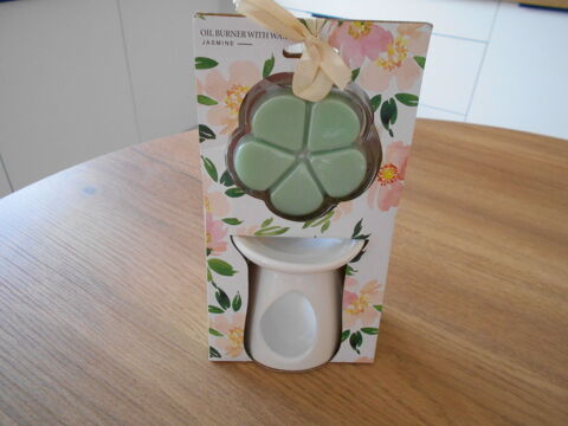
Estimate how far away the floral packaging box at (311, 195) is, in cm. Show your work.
Endpoints: (333, 19), (333, 361)
True size ~ 20.8 cm
Size in the image = 361 - 19 = 342 px
Focal length ~ 430 px
Depth = focal length * true size / size in the image = 430 * 20.8 / 342 = 26.2 cm
